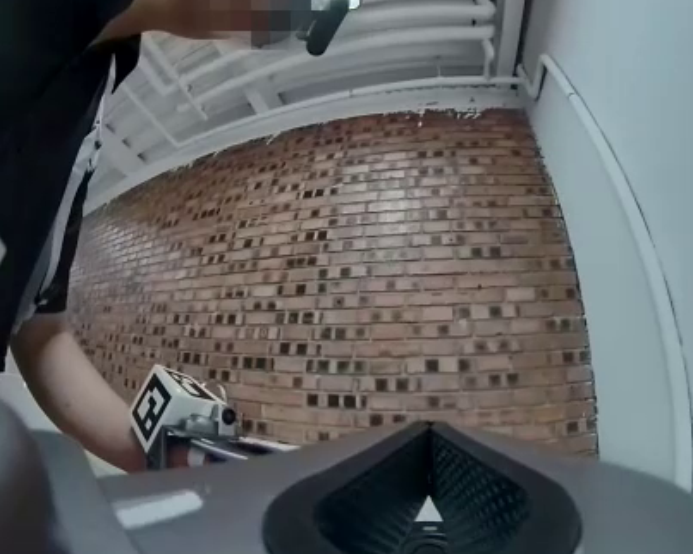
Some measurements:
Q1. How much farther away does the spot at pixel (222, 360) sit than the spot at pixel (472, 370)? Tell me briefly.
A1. Approximately 37 centimeters.

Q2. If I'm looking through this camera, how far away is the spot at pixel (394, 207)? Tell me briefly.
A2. 106 centimeters.

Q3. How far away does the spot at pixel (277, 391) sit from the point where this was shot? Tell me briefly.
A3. 95 centimeters.

